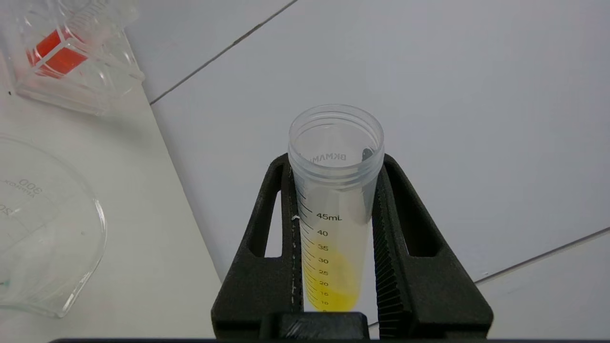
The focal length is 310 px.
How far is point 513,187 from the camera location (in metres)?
0.317

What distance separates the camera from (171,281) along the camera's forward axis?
0.319 m

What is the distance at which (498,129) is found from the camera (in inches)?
12.75

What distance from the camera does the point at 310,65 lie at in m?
0.391

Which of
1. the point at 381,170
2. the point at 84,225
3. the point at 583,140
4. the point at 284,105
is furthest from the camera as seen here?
the point at 284,105

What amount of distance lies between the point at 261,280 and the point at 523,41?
38.0cm

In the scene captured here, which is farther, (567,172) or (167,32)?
(167,32)

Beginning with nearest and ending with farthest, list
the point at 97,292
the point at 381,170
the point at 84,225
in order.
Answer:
1. the point at 381,170
2. the point at 84,225
3. the point at 97,292

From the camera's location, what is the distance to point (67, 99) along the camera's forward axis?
0.988 ft

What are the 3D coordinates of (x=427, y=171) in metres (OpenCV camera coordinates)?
(0.133, -0.005, 0.343)

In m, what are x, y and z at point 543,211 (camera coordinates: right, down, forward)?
(0.237, 0.036, 0.308)

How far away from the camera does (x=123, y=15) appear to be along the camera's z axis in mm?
278

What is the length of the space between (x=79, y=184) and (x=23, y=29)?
23.0 cm

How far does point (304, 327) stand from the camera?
61 mm

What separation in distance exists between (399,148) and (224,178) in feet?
0.747

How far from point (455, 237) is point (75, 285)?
1.070 ft

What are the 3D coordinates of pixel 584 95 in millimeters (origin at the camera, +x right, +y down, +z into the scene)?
(273, -79, 304)

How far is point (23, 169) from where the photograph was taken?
0.149 meters

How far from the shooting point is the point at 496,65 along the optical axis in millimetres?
328

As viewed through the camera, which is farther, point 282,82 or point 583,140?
point 282,82

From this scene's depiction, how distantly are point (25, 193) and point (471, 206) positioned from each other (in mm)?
359

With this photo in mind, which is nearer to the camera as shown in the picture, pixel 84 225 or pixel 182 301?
pixel 84 225

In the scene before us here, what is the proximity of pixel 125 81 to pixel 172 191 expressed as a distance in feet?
0.459
